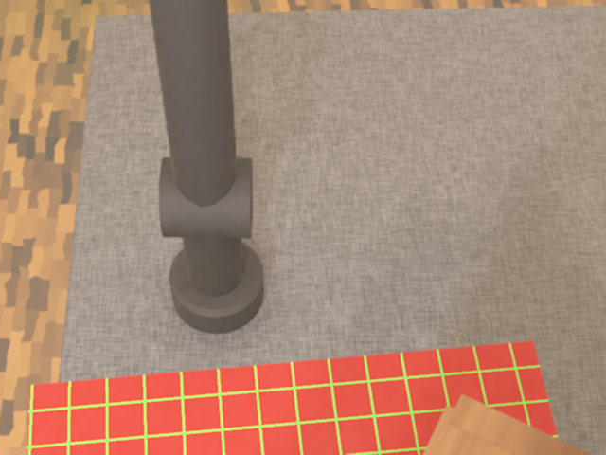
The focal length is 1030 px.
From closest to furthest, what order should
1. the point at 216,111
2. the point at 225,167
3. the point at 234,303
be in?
the point at 216,111 < the point at 225,167 < the point at 234,303

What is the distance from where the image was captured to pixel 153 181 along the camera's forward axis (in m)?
0.86

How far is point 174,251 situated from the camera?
824 millimetres

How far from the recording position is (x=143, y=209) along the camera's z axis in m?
0.84

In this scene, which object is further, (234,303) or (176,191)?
(234,303)

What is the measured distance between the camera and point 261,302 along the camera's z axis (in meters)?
0.79

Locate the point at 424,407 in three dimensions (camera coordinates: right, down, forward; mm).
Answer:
(89, 131, 754)

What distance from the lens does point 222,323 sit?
0.77m

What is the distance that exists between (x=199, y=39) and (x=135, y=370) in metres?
0.31

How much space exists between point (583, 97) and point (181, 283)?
1.319ft

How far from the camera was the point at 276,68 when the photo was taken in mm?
931

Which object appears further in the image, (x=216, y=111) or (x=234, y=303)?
(x=234, y=303)

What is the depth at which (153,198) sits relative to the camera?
85.2 cm

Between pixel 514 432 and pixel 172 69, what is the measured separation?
0.914 ft

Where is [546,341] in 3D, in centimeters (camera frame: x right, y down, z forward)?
(18.4, 8.6, 78.5)

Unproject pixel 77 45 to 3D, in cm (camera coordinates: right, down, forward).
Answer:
(-47.8, -38.6, 217.0)

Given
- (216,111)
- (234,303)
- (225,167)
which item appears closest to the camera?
(216,111)

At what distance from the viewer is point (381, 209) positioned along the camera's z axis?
849 millimetres

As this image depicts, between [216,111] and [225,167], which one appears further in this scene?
[225,167]

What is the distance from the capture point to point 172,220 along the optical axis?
2.192 ft

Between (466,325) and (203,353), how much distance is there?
0.20m

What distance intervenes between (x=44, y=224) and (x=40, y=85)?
344 mm

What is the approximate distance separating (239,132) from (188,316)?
0.20 metres
